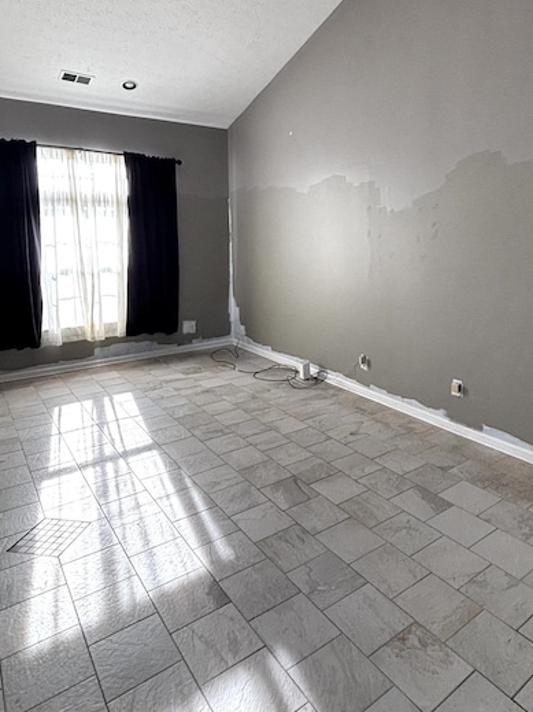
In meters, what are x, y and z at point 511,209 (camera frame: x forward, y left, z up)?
(2.41, -1.38, 0.83)

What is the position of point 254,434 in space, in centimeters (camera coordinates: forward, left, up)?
(321, 6, -47)

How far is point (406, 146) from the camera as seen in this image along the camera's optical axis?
115 inches

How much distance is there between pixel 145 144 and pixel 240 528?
3946mm

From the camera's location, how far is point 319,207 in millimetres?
3803

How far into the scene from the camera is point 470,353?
2830 millimetres

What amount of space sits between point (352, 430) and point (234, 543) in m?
1.27

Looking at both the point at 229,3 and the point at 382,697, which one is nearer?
the point at 382,697

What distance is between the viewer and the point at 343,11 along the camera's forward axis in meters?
3.20

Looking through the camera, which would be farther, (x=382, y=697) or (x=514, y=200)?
(x=514, y=200)

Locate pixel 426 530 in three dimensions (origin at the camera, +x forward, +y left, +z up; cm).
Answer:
(216, -71, -73)

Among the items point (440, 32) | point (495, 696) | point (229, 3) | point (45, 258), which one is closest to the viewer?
point (495, 696)

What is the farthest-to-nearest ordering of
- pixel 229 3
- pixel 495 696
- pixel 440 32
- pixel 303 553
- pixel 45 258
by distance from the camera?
pixel 45 258 → pixel 229 3 → pixel 440 32 → pixel 303 553 → pixel 495 696

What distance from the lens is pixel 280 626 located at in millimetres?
1747

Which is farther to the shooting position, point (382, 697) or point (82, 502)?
point (82, 502)

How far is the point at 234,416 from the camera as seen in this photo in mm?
3517

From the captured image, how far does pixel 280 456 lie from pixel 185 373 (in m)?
1.94

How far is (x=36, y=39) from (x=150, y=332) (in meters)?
2.80

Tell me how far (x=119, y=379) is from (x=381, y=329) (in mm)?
2448

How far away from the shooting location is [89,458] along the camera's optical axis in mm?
3016

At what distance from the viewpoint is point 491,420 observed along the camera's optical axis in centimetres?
281

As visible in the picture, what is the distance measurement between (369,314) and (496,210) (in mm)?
1277

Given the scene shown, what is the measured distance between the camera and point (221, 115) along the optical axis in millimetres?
4778
